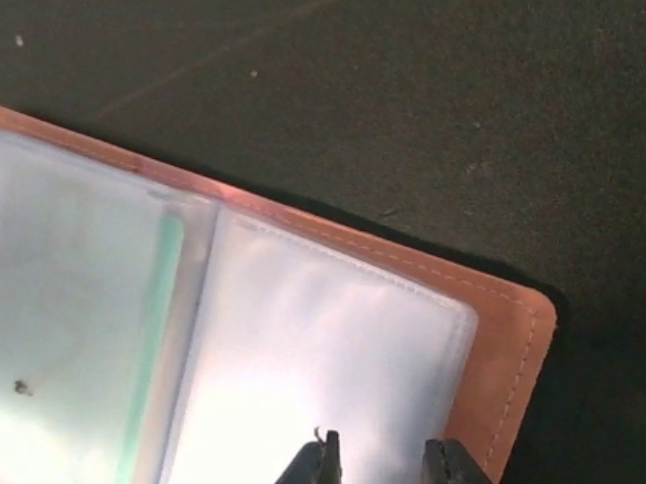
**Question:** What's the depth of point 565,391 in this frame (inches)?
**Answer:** The camera is 4.2 inches from point 565,391.

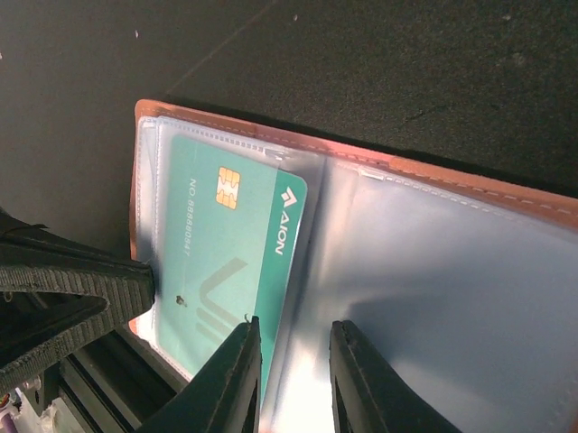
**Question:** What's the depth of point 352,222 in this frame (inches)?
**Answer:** The camera is 3.5 inches from point 352,222.

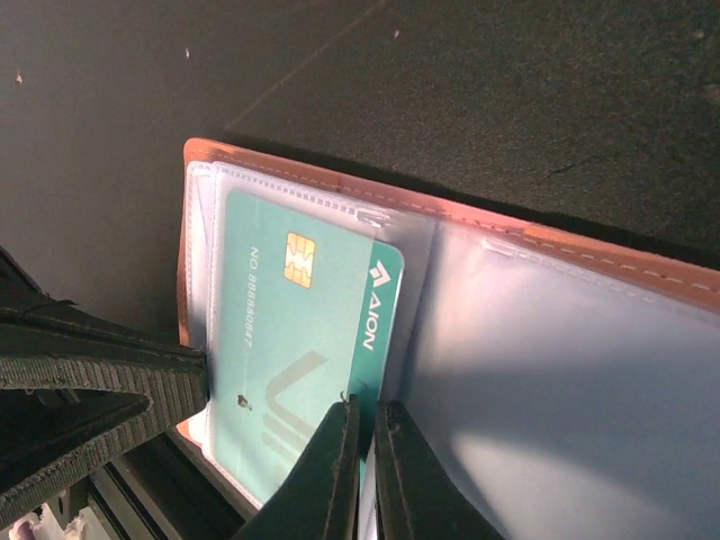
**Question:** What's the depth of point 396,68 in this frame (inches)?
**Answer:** The camera is 3.6 inches from point 396,68.

